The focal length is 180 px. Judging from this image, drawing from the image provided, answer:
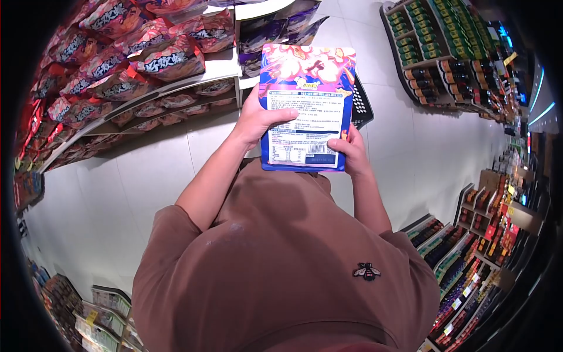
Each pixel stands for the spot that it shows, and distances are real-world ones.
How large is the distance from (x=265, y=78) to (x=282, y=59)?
0.171 feet

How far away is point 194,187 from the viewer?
12.39 inches

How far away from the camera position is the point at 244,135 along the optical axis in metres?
0.298

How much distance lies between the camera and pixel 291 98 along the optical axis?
297 mm

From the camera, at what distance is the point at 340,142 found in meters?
0.331

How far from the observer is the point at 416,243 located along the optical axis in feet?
7.126

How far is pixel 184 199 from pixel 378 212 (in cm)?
43.2

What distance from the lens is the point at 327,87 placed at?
277mm

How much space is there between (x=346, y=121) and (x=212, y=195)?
11.69 inches

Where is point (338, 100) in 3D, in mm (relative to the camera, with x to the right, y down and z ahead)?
(89, -146, 295)

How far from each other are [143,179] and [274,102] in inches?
57.93

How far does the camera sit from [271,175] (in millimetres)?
368

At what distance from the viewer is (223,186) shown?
1.113 feet

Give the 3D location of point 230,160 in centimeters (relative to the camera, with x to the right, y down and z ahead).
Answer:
(-10.7, -3.7, 31.6)

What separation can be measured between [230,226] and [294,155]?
193 mm

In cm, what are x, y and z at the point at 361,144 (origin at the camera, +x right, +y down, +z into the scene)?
(15.9, -7.9, 36.3)

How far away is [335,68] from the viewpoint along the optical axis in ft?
0.859
